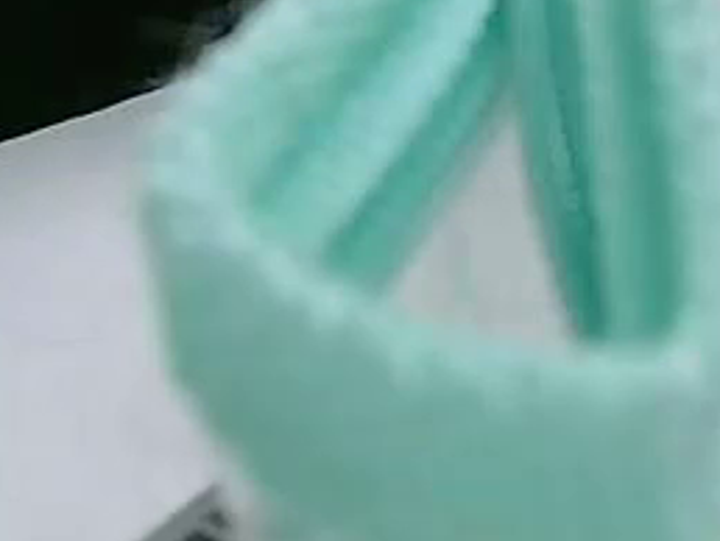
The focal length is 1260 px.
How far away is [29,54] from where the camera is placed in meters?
0.677

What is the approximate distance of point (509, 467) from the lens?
5.5cm

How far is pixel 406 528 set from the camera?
57 millimetres

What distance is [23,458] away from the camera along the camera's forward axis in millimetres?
384

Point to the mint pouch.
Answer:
[553, 177]

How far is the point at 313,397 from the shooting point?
56 millimetres

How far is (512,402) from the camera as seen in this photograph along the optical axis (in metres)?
0.055
